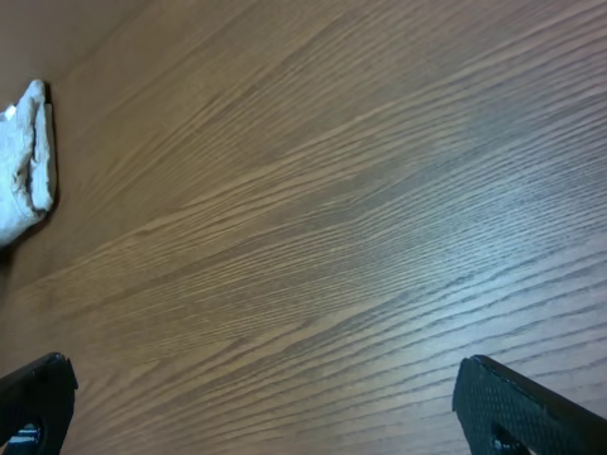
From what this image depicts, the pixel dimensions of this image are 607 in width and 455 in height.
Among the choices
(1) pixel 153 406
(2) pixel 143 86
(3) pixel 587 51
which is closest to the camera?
(3) pixel 587 51

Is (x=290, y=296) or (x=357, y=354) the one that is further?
(x=290, y=296)

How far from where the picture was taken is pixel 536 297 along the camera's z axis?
0.281 metres

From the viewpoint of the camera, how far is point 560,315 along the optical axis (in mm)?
273

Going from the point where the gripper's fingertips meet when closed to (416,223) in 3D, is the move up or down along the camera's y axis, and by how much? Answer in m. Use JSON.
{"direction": "up", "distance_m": 0.038}

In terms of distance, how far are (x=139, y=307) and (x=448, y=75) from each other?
393 mm

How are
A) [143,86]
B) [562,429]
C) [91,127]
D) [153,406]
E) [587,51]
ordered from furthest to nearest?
[91,127]
[143,86]
[153,406]
[587,51]
[562,429]

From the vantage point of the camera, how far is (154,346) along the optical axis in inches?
17.03

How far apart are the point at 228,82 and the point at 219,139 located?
0.237 ft

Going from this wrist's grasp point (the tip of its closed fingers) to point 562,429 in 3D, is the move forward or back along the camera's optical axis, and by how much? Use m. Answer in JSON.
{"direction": "back", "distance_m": 0.027}

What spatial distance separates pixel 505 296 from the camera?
289 millimetres

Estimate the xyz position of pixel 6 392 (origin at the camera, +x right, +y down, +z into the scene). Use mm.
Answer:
(-52, 29, 67)

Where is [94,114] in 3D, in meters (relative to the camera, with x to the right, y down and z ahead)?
(-0.327, -0.177, 0.609)

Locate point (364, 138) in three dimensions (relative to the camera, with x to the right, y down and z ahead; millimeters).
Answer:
(53, -79, 370)

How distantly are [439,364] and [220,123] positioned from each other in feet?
1.092

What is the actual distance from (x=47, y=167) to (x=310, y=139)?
1.464 ft

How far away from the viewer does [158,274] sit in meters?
0.455

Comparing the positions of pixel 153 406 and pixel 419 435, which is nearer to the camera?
pixel 419 435

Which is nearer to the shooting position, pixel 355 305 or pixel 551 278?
pixel 551 278

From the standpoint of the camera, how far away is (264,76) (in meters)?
0.448

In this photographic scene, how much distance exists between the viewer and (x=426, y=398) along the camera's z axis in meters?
0.297

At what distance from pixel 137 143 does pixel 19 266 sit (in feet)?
0.986

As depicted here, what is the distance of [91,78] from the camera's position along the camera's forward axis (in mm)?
639

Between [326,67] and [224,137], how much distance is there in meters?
0.134

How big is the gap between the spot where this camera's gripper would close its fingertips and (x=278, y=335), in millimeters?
278

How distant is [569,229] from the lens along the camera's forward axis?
0.281 m

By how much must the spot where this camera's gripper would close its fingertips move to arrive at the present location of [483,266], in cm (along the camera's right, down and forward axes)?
(13.5, -0.7, 20.6)
